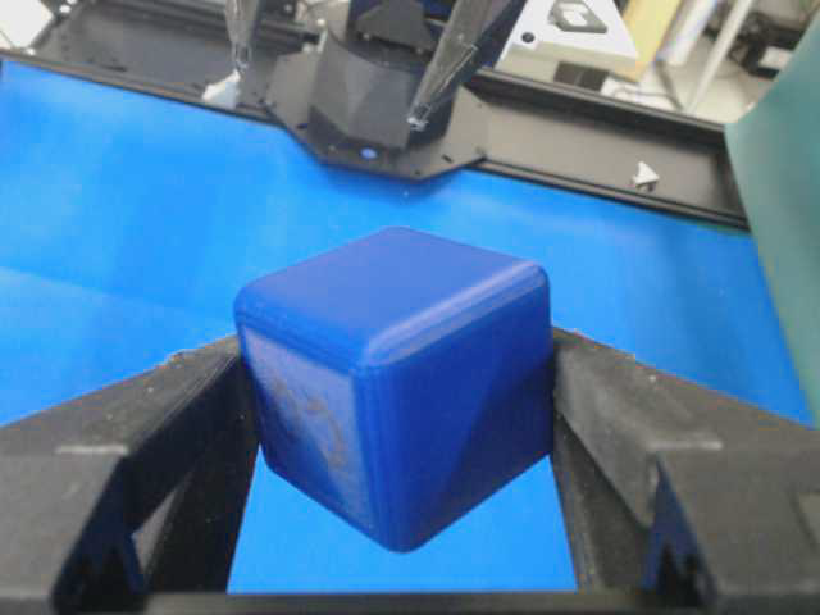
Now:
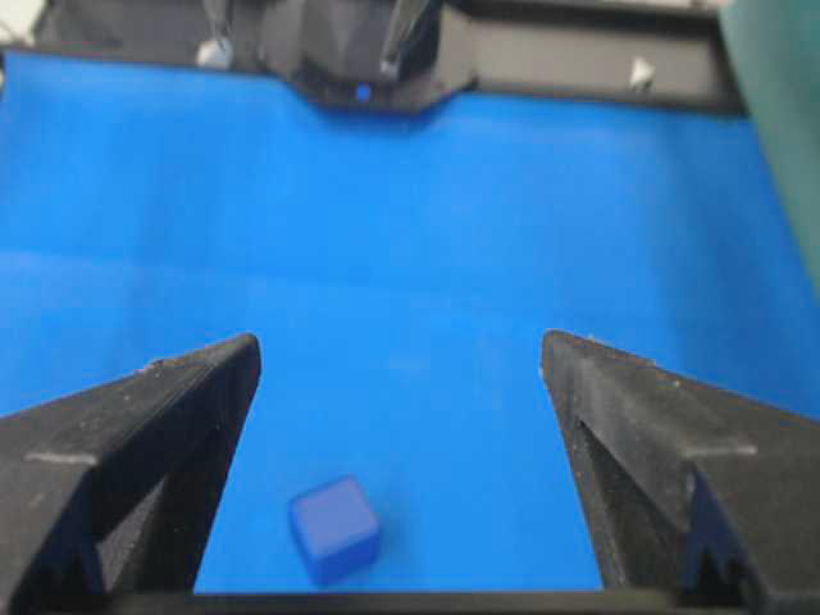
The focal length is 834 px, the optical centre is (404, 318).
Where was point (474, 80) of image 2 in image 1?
[482, 158]
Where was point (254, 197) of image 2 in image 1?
[243, 243]
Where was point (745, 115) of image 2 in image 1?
[744, 227]
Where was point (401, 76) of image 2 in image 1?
[409, 143]
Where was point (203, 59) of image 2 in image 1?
[208, 98]
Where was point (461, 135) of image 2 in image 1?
[462, 209]
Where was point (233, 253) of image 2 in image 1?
[214, 296]
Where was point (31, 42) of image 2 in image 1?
[31, 55]
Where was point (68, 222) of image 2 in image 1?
[42, 241]
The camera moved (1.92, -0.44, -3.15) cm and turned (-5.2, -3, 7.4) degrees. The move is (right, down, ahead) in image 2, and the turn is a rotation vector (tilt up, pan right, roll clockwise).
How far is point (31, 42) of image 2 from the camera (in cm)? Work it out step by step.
In image 1: (31, 55)
Lens distortion: small
Corrected for the turn = (31, 55) rotated by (5.2, 3, -7.4) degrees = (36, 25)
Shift in y = 25 - 42 = -17 px
Pixels from centre = 25 - 318 = -293 px
Depth = (focal length · move down - pixels from centre · move ahead) / shift = (834 · (-0.44) - (-293) · (-3.15)) / (-17) = (-366.96 - 922.95) / (-17) = -1289.91 / (-17) = 75.9 cm
